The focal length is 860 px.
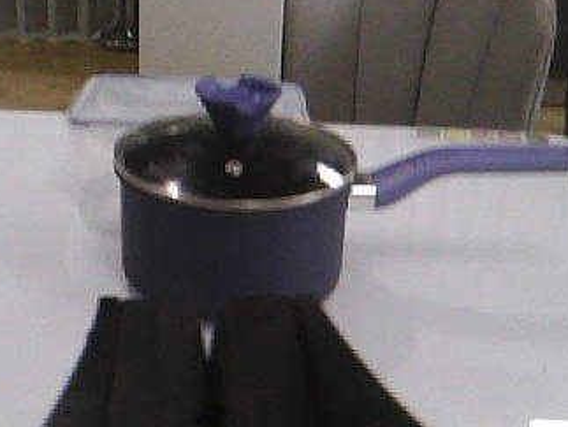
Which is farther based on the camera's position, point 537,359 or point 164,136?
point 164,136

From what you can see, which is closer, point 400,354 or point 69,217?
point 400,354

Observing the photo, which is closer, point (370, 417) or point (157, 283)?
point (370, 417)

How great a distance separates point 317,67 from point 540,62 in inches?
15.85

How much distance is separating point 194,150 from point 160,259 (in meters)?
0.08

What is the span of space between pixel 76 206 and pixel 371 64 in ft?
3.45

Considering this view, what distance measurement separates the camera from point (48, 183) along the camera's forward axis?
2.541 ft

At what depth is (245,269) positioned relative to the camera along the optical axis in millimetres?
564

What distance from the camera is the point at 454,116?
1.64 metres

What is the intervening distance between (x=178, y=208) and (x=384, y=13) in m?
1.20

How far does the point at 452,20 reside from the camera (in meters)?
1.62

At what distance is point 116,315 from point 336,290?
1.757 feet

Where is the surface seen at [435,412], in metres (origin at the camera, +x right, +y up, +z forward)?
(0.085, -0.113, 0.526)

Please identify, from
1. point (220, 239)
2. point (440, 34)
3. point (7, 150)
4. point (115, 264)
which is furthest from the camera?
point (440, 34)

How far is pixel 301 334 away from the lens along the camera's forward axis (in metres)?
0.11

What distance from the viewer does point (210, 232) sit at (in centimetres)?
55.3

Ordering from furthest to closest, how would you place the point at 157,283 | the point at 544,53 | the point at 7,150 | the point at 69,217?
the point at 544,53
the point at 7,150
the point at 69,217
the point at 157,283

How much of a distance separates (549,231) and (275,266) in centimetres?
29.8

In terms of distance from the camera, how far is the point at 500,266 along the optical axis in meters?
0.70

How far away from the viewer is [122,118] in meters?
0.72

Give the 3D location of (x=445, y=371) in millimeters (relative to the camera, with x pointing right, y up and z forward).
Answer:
(98, -96, 563)

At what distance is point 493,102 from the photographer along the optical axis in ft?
5.08

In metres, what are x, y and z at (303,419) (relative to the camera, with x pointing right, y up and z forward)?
(0.002, -0.022, 0.097)
